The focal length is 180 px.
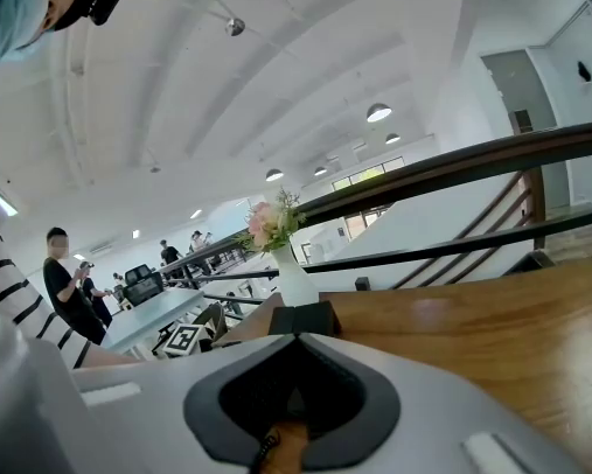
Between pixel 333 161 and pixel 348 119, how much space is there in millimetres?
1758

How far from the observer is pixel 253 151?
603.3 cm

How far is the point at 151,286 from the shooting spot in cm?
237.8

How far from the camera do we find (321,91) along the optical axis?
13.278ft

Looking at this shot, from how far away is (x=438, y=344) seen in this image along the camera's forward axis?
0.901ft

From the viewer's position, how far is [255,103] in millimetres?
4020

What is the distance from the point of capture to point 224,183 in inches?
235.75

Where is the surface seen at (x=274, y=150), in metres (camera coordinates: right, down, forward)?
(-0.790, -3.278, 6.311)

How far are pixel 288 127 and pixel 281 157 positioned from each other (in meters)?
1.46

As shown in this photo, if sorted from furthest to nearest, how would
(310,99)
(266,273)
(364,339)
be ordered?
(310,99) > (266,273) > (364,339)

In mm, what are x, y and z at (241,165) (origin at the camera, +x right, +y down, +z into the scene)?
(-2023, -2674, 6204)

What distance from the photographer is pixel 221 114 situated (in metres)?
4.02

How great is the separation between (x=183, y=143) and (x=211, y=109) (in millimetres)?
1374

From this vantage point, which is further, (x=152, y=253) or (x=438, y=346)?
(x=152, y=253)

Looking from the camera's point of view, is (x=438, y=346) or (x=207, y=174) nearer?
(x=438, y=346)

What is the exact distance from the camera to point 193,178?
209.97 inches

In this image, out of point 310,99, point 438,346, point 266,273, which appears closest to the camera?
point 438,346

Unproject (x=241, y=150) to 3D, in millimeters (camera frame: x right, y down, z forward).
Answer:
(-1898, -3040, 5725)

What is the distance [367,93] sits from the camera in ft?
13.80

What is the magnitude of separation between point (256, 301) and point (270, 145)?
19.762 feet

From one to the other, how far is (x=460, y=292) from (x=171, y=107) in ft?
17.35

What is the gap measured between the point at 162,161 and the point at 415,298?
6680mm
